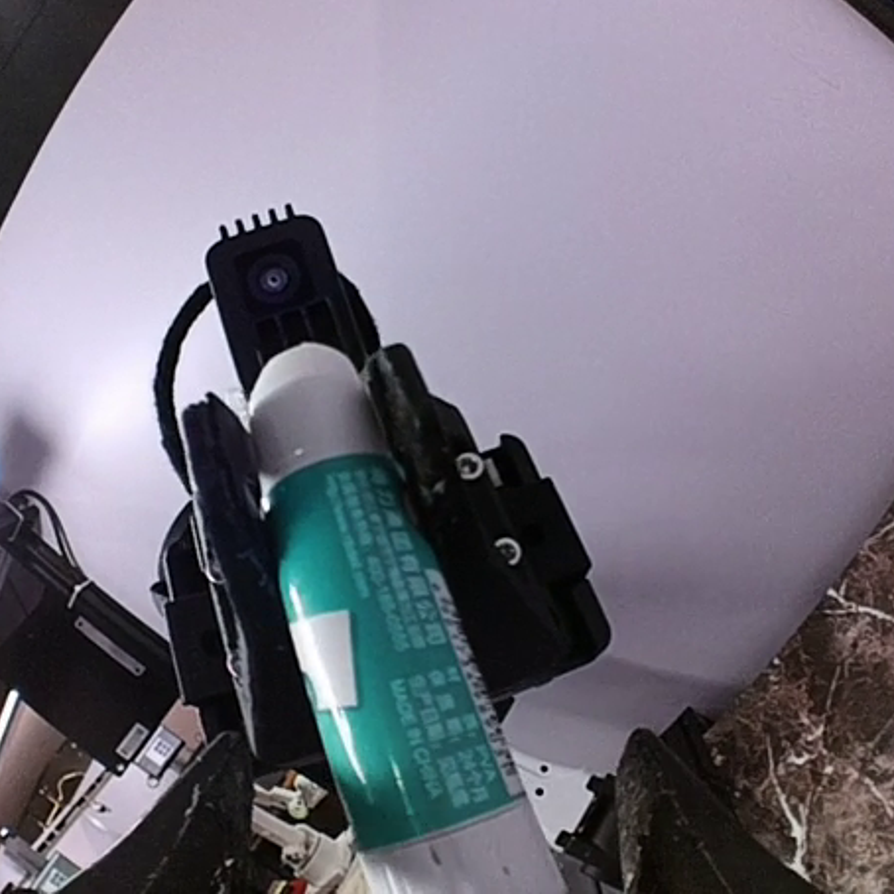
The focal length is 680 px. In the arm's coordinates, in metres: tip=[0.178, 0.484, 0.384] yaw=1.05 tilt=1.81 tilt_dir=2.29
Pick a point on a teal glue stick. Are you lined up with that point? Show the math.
Teal glue stick: at (440, 814)
Going straight down, the gripper lands at: (435, 765)
Gap right in the picture ~ 0.006 m
Gap up in the picture ~ -0.022 m
Picture right, in the arm's axes = (cos(yaw), sin(yaw)) = (cos(1.05), sin(1.05)) = (0.498, 0.867)
Picture up, in the arm's axes = (-sin(yaw), cos(yaw)) = (-0.867, 0.498)
Move = gap right * picture right + gap up * picture up = 0.006 * (0.498, 0.867) + (-0.022) * (-0.867, 0.498) = (0.022, -0.006) m
Goal = tip + move = (0.178, 0.484) + (0.022, -0.006) = (0.200, 0.478) m
Length of the move = sqrt(0.022**2 + (-0.006)**2) = 0.023 m
Lined up (within 0.02 m)? 0.023 >= 0.02, so no
